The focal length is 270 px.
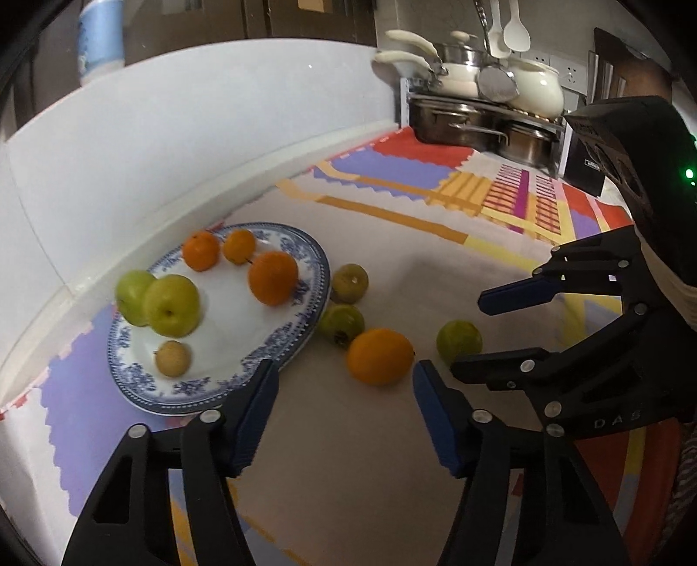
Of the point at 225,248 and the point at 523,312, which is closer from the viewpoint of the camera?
the point at 523,312

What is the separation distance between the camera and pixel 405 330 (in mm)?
180

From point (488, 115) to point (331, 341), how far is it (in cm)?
61.0

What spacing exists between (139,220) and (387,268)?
0.28m

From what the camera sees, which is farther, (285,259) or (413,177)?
(413,177)

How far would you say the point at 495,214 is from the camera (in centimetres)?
29.1

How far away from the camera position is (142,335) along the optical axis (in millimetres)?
184

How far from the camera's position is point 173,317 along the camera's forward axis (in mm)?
164

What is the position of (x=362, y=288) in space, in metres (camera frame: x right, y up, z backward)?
(0.012, 0.006, -0.192)

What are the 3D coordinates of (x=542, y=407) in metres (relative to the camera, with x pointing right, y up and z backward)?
(0.074, -0.042, -0.074)

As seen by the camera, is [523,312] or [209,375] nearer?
[209,375]

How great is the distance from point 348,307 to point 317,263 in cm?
6.4

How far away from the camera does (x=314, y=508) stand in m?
0.10

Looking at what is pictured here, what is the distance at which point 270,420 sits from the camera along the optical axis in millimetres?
140

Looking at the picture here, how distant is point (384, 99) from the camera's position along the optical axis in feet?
1.63

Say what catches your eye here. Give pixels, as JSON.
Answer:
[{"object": "plate", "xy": [279, 362]}]

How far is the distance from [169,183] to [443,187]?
1.202 feet

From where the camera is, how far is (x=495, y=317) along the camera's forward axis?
179mm
